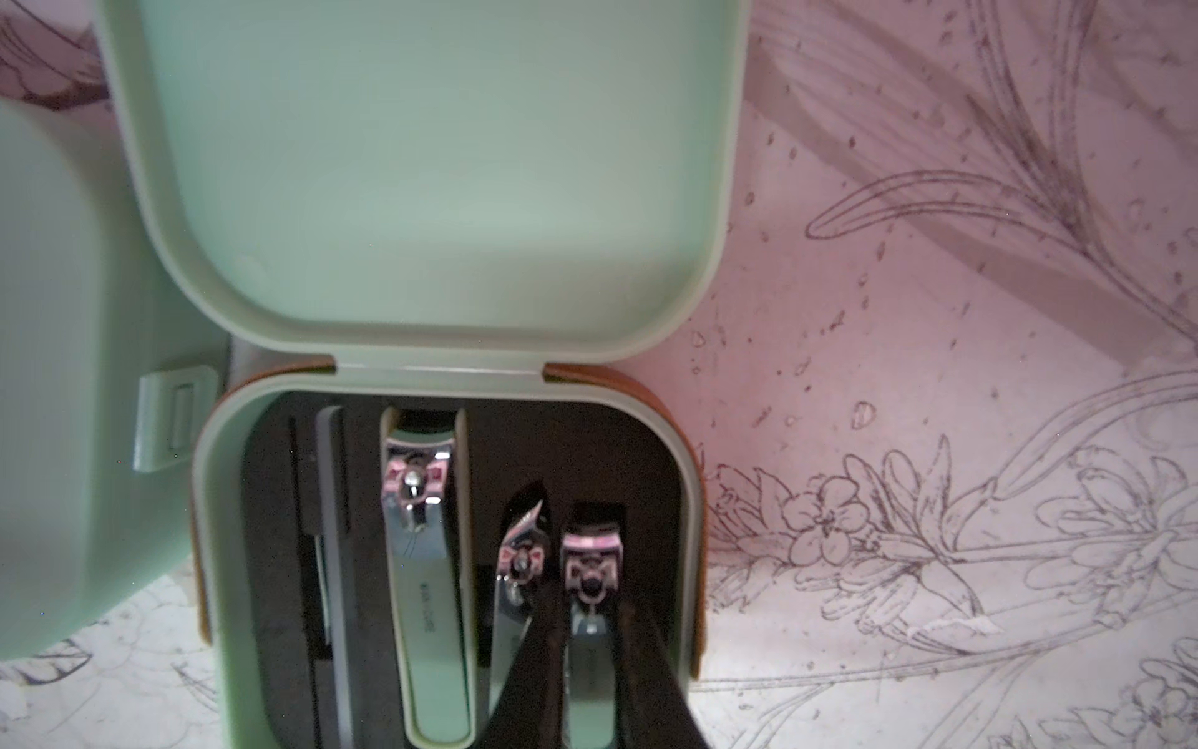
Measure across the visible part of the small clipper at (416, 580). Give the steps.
Actual span ≈ 1.5 cm
Edge pixels: (390, 582), (456, 578)
Span in the image = √((456 − 390)² + (582 − 578)²) = 66 px
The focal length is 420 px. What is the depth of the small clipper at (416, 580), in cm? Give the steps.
Depth = focal length × actual span / span in the image = 420 × 1.5 / 66 = 9.5 cm
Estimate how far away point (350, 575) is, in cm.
9.6
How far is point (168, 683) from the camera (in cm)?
11.9
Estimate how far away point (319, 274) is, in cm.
8.5
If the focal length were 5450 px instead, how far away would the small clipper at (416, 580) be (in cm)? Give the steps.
Depth = focal length × actual span / span in the image = 5450 × 1.5 / 66 = 123.9 cm
